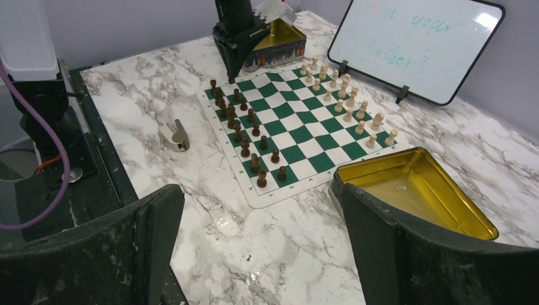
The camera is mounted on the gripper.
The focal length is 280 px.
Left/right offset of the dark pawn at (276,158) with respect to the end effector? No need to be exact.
15 mm right

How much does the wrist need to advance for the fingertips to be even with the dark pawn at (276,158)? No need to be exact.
roughly 226 mm

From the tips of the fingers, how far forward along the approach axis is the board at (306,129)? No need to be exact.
roughly 304 mm

